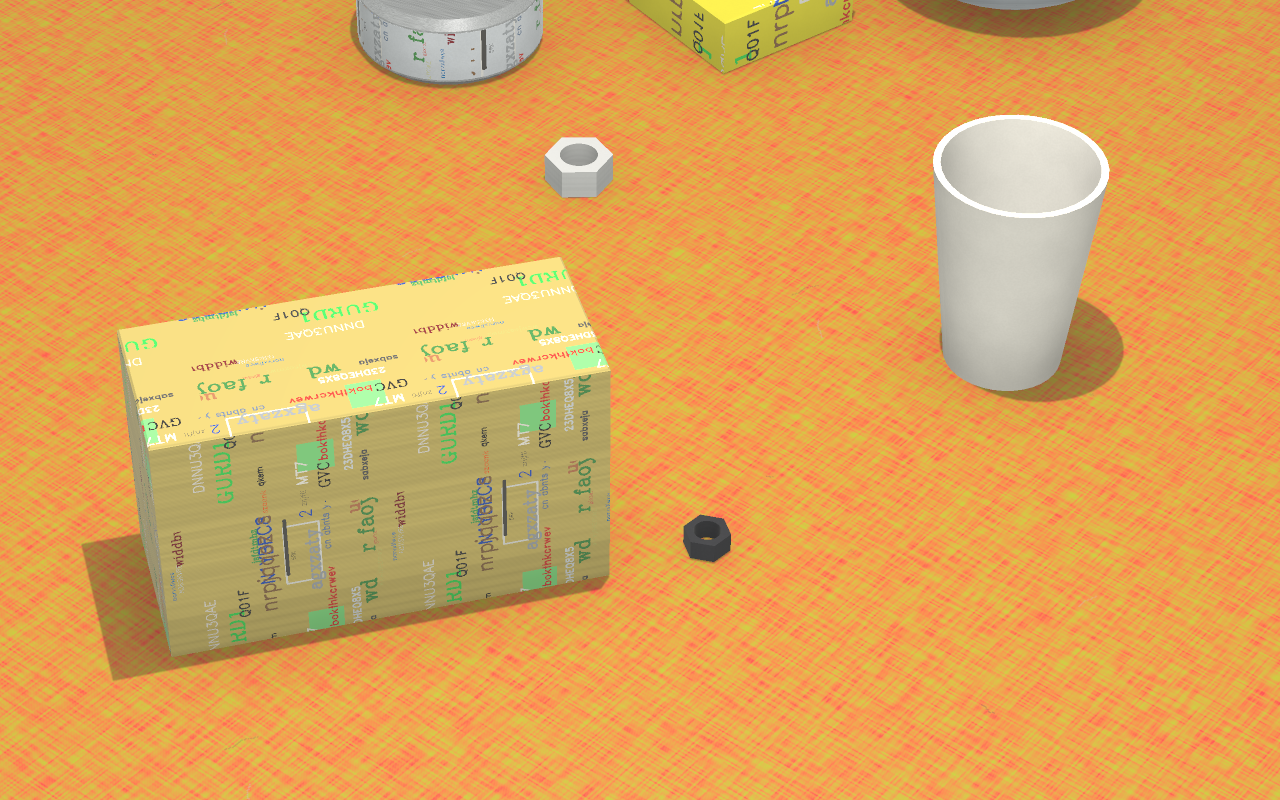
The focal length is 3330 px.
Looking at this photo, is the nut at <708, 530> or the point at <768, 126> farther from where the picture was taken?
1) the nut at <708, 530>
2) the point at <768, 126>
2) the point at <768, 126>
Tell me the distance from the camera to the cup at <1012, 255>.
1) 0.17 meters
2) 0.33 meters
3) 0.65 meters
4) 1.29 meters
4) 1.29 meters
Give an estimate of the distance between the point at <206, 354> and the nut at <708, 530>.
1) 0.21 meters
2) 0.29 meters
1) 0.21 meters
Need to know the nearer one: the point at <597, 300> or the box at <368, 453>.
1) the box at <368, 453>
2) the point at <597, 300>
1) the box at <368, 453>
